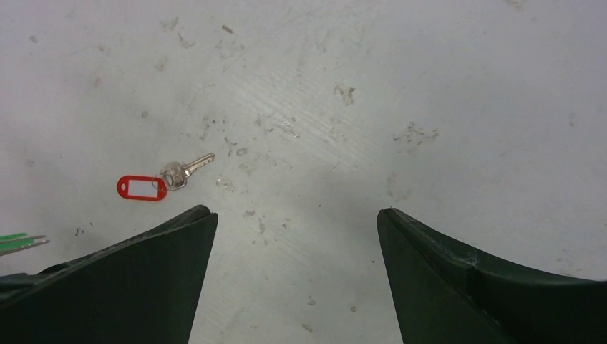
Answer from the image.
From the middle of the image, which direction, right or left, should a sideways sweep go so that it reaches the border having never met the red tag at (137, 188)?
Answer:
Right
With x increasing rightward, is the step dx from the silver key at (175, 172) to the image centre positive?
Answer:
Yes
